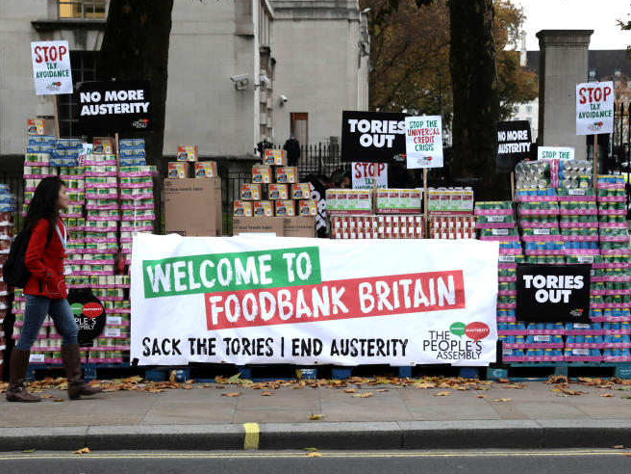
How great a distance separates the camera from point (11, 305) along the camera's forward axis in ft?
32.8

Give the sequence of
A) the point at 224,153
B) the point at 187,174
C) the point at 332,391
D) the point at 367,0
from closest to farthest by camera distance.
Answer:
1. the point at 332,391
2. the point at 187,174
3. the point at 224,153
4. the point at 367,0

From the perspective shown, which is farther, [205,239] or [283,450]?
[205,239]

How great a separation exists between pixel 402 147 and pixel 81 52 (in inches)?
742

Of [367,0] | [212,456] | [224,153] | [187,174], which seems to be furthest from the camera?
[367,0]

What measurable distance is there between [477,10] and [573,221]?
22.6 ft

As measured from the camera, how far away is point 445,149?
2192 cm

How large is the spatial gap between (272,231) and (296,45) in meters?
37.2

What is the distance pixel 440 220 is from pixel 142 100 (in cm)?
341

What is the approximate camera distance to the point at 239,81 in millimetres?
28542

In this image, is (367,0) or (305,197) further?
(367,0)

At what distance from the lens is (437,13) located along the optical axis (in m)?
55.9

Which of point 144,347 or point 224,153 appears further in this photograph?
point 224,153

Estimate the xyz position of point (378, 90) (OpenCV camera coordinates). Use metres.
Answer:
(4.05, -9.42, 62.99)

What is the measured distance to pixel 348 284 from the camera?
9753 mm

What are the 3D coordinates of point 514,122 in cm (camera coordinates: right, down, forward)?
(275, -158, 1354)

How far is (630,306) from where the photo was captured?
9867 mm

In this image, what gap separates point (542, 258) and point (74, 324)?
15.2 feet

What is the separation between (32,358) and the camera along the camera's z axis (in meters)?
9.75

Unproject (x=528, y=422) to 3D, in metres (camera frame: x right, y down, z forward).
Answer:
(1.69, 1.47, 7.77)

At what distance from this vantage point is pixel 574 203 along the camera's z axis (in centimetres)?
991

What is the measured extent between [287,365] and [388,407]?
163 centimetres

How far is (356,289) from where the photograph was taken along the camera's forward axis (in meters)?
9.74
